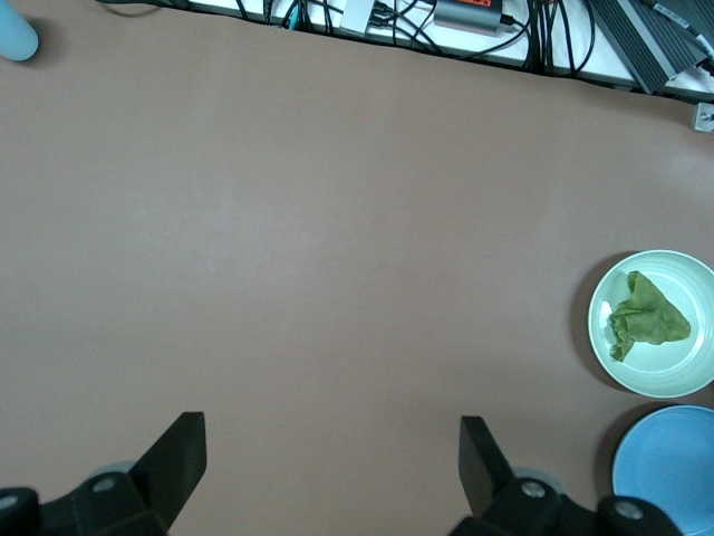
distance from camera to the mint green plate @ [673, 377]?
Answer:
About 58.6 cm
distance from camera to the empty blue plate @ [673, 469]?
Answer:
About 58.3 cm
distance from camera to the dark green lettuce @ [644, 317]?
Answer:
About 58.1 cm
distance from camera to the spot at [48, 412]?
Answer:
About 59.9 cm
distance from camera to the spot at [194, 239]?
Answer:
About 61.3 cm
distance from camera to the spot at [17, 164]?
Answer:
About 62.1 cm
